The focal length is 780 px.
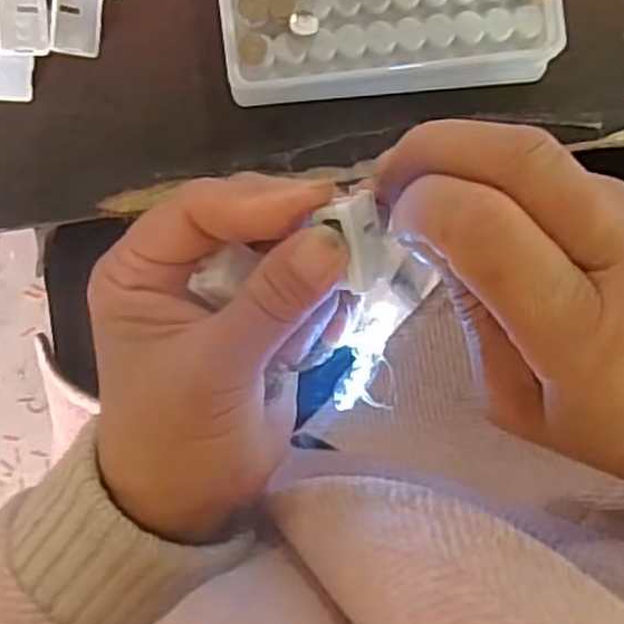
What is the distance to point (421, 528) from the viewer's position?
0.744ft

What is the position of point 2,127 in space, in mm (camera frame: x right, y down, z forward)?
(-126, -76, 313)

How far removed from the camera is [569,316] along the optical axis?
0.589 feet

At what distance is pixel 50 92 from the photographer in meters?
0.31

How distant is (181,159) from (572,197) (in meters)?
0.19

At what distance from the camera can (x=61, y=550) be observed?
0.26m

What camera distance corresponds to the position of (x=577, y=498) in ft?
1.26

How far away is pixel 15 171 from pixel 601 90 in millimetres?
248

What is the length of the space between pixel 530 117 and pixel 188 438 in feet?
0.65

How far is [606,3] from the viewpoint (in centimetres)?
32.4

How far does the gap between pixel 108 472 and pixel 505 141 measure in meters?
0.16

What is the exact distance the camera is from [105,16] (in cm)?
30.7

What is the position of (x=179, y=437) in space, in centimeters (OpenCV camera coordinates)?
(-3.9, 3.6, 23.6)

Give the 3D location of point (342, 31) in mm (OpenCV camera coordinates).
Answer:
(12, -107, 288)

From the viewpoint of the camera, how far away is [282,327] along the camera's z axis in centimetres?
22.9

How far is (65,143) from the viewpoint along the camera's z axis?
12.49 inches
